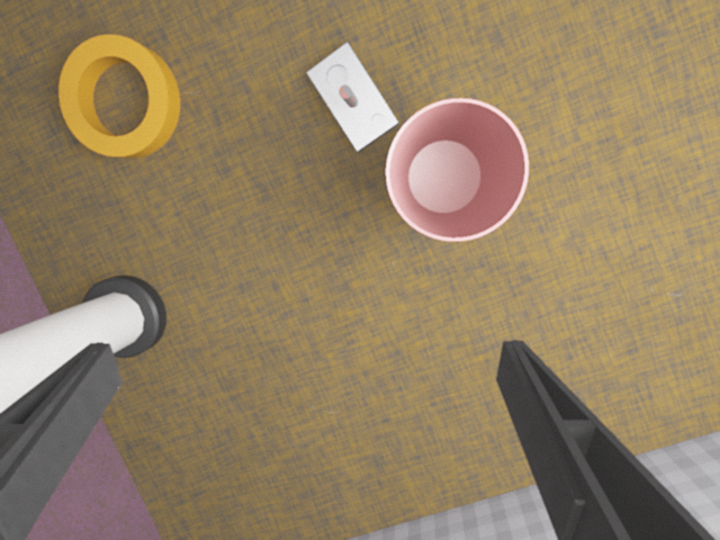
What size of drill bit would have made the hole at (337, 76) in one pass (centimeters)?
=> 2.2
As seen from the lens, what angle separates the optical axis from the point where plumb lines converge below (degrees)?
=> 12
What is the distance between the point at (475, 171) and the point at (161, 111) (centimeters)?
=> 31.1
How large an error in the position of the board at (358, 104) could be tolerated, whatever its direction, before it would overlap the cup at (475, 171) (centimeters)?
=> 3.1
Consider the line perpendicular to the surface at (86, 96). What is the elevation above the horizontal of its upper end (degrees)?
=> 0
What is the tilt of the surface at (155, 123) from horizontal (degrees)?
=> 1
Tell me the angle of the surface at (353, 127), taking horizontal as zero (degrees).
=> 0
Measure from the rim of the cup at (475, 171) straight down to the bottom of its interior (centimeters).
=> 13.8
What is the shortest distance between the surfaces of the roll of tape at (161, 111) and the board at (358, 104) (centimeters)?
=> 13.6
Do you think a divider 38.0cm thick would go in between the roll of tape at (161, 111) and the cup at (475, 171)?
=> no
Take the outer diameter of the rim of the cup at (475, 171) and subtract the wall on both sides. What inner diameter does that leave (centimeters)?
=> 9.1
